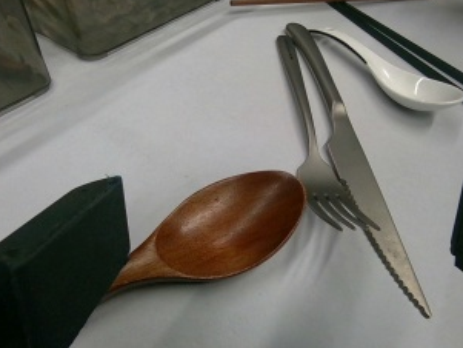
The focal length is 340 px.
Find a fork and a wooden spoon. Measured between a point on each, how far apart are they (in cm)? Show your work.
Fork: at (303, 113), depth ≈ 20.5 cm
Wooden spoon: at (234, 225), depth ≈ 14.0 cm
Offset across the image ≈ 6.9 cm
Depth offset = 20.5 - 14.0 = 6.5 cm
Total distance = √(offset across the image² + depth offset²) = √(6.9² + 6.5²) = 9.5 cm
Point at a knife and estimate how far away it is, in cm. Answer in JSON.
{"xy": [363, 190], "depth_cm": 17.2}
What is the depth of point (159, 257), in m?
0.12
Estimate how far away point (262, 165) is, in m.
0.18
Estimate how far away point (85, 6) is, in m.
0.19
